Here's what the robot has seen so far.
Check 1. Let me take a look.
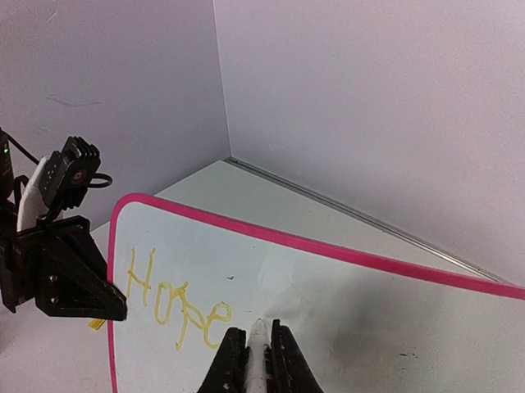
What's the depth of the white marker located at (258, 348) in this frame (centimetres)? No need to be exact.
8 centimetres.
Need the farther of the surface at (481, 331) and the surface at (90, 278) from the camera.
The surface at (90, 278).
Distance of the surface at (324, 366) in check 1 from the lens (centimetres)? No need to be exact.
12 centimetres.
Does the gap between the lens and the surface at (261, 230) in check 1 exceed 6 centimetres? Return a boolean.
True
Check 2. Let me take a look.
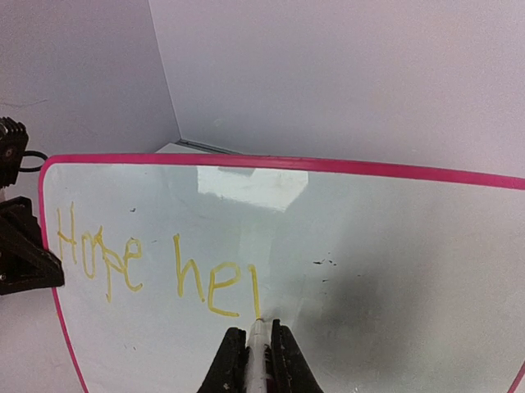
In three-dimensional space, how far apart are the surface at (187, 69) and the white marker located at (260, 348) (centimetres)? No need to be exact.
69 centimetres.
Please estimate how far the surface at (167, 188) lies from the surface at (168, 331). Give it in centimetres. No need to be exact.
8 centimetres.
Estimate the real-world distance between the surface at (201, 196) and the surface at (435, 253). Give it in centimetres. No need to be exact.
11 centimetres.
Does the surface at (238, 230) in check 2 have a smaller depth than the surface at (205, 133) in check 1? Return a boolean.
True
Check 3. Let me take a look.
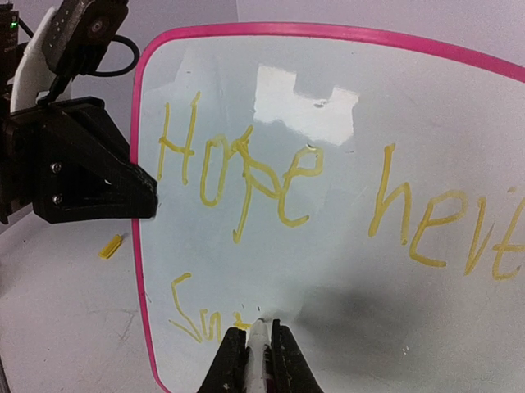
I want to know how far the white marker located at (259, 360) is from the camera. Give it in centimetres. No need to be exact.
8 centimetres.
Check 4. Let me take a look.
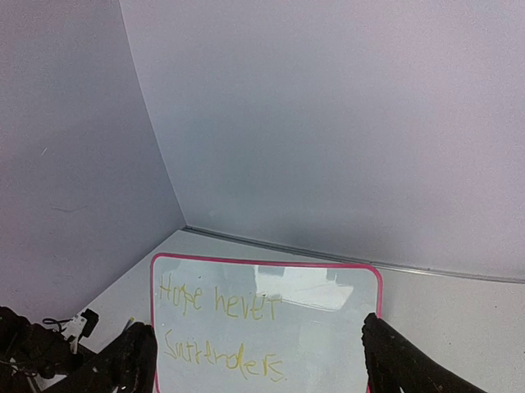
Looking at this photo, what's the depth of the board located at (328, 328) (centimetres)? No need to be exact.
33 centimetres.
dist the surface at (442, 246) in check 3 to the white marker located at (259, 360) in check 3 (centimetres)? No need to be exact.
8 centimetres.
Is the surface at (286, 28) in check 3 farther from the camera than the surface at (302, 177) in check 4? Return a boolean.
False
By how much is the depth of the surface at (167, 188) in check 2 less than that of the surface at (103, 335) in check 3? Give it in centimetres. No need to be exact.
14 centimetres.
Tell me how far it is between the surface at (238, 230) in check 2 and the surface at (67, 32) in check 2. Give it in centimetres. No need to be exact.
63 centimetres.
